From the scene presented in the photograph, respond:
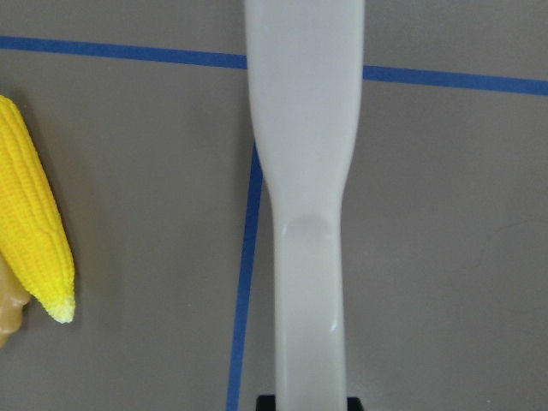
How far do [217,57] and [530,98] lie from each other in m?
0.23

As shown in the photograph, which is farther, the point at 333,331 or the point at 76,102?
the point at 76,102

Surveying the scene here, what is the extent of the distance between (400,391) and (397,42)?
0.27 meters

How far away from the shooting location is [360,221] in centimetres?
30.0

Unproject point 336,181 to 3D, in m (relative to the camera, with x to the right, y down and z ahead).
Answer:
(0.023, -0.008, 0.144)

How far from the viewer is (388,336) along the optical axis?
0.31 metres

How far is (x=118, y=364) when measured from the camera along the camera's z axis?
1.111 feet

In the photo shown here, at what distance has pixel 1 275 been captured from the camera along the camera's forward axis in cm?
31.5

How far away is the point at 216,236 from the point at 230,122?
90 millimetres

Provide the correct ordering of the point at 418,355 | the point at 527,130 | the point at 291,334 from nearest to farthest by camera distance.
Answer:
the point at 291,334, the point at 527,130, the point at 418,355

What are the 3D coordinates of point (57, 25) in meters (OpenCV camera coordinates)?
(-0.171, -0.141, 0.311)

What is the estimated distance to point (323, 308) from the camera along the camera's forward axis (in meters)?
0.14

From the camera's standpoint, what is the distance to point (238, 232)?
312mm

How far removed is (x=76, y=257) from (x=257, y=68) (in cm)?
26.5

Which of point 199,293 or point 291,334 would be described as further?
point 199,293

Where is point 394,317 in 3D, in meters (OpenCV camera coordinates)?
(0.092, 0.087, 0.305)

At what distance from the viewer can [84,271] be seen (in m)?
0.33

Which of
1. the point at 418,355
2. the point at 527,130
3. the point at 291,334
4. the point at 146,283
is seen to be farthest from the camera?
the point at 146,283

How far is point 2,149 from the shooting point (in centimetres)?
28.7

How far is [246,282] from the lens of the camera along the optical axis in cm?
31.6

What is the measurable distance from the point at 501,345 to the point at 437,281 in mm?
68

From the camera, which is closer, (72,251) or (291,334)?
(291,334)

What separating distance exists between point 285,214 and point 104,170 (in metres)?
0.23
